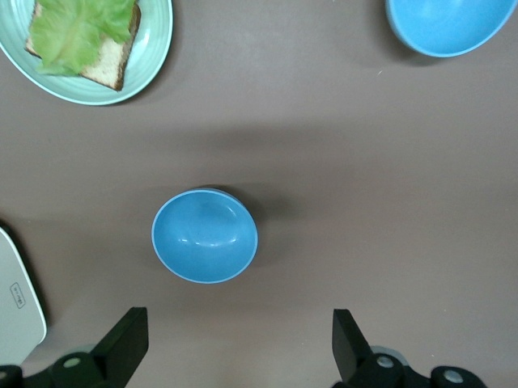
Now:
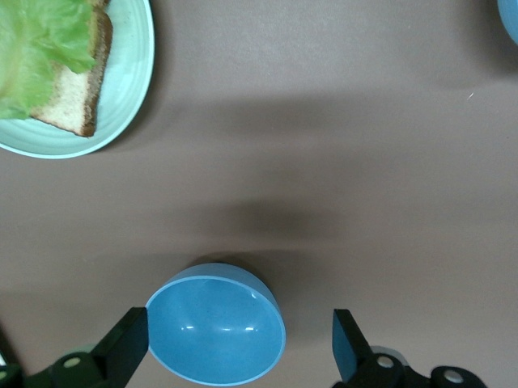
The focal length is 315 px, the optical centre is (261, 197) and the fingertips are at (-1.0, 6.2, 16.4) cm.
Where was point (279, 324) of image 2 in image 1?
[253, 235]
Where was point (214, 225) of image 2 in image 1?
[207, 162]
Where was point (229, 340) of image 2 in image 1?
[214, 251]
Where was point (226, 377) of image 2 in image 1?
[212, 276]
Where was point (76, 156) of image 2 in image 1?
[106, 104]
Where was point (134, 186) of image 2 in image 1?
[147, 131]
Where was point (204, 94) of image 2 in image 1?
[202, 64]
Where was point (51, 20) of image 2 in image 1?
[105, 6]
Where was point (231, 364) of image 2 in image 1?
[216, 268]
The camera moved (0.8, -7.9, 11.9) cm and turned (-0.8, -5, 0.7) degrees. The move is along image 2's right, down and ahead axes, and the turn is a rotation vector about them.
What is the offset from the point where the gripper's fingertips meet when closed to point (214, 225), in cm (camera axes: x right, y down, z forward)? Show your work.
Same point in image 1: (207, 162)
Lens distortion: small
Corrected for the turn = (207, 162) rotated by (0.8, 5, -0.7) degrees = (234, 158)
Parallax in y = 158 - 225 = -67 px
Pixels from centre = 158 - 197 = -39 px
Depth = (focal length * move down - pixels from centre * move ahead) / parallax = (315 * (-7.9) - (-39) * 11.9) / (-67) = (-2488.5 - (-464.1)) / (-67) = -2024.4 / (-67) = 30.2 cm
Right of the camera = (x - centre x) * depth / focal length = (214 - 261) * 30.2 / 315 = -4.5 cm
Down from the camera = (y - centre y) * depth / focal length = (225 - 197) * 30.2 / 315 = 2.7 cm
Offset = (right, down, depth) - fingertips = (-4.5, 2.7, 30.2) - (-1.0, 6.2, 16.4) = (-3.5, -3.5, 13.8) cm
Would the fingertips close on that exact spot? no
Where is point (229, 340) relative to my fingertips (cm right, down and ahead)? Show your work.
Same point in image 1: (214, 251)
Lens distortion: small
Corrected for the turn = (214, 251) rotated by (0.8, 5, -0.7) degrees = (243, 246)
Parallax in y = 246 - 340 = -94 px
Pixels from centre = 246 - 197 = 49 px
Depth = (focal length * move down - pixels from centre * move ahead) / parallax = (315 * (-7.9) - 49 * 11.9) / (-94) = (-2488.5 - 583.1) / (-94) = -3071.6 / (-94) = 32.7 cm
Right of the camera: about -3.4 cm
Down from the camera: about 15.0 cm
Offset = (right, down, depth) - fingertips = (-3.4, 15.0, 32.7) - (-1.0, 6.2, 16.4) = (-2.4, 8.8, 16.3) cm
Would the fingertips close on that exact spot? no
